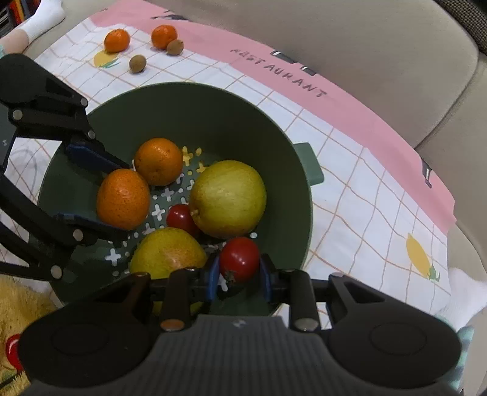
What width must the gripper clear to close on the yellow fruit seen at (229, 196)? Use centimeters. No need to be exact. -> 6
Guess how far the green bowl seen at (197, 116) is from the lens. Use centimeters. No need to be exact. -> 19
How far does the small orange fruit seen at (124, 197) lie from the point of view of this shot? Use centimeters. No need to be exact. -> 14
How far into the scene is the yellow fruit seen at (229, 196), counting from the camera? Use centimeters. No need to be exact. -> 16
